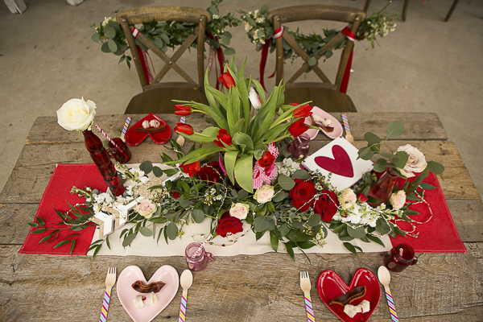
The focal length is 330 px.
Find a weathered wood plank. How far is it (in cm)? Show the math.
Position in the image: (355, 119)
Edges: (30, 132), (442, 125)
Span in the image = √((442 - 30)² + (132 - 125)²) = 412 px
Actual span ≈ 147.3 cm
Depth = focal length · actual span / span in the image = 330 · 147.3 / 412 = 118.0 cm
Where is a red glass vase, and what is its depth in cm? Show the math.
Position in the image: (103, 163)
Edges: (85, 130), (120, 194)
Span in the image = √((120 - 85)² + (194 - 130)²) = 73 px
Actual span ≈ 19.7 cm
Depth = focal length · actual span / span in the image = 330 · 19.7 / 73 = 89.1 cm
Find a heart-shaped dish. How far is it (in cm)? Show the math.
Position in the image: (142, 136)
Edges: (125, 135), (170, 129)
Span in the image = √((170 - 125)² + (135 - 129)²) = 45 px
Actual span ≈ 15.4 cm
Depth = focal length · actual span / span in the image = 330 · 15.4 / 45 = 112.9 cm
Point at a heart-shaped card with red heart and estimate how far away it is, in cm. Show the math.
Position in the image: (339, 163)
Edges: (310, 155), (370, 170)
Span in the image = √((370 - 310)² + (170 - 155)²) = 62 px
Actual span ≈ 19.4 cm
Depth = focal length · actual span / span in the image = 330 · 19.4 / 62 = 103.3 cm
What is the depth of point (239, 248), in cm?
91.7
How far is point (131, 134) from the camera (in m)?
1.138
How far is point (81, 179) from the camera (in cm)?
103.9
